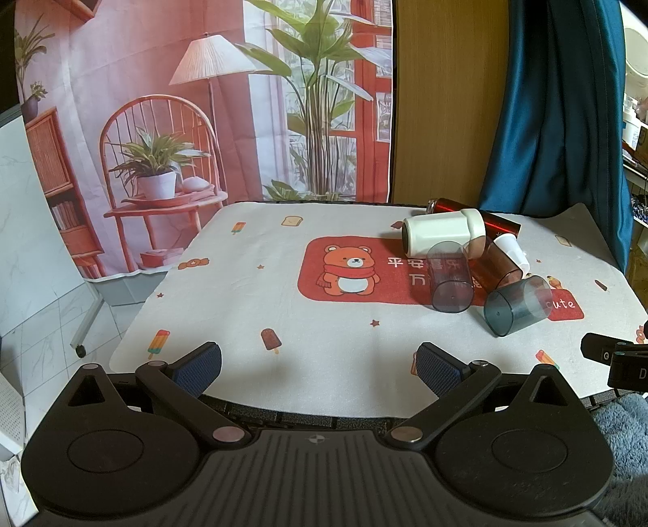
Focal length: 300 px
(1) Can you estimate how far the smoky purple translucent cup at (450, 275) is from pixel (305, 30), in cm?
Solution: 66.7 cm
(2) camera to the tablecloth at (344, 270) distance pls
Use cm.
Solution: 48.6 cm
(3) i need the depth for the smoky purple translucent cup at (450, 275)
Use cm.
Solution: 37.8 cm
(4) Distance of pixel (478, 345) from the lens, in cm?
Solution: 35.0 cm
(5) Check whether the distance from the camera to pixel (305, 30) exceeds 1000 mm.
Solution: no
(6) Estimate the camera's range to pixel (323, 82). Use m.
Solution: 0.668 m
